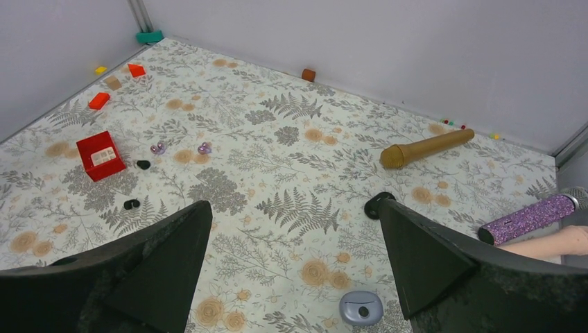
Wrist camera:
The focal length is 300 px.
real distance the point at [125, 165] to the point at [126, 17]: 55.7 centimetres
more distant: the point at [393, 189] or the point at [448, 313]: The point at [393, 189]
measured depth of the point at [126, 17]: 90.2 centimetres
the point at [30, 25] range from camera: 69.8 centimetres
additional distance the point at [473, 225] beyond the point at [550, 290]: 50.0 centimetres
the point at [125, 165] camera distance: 62.3 centimetres
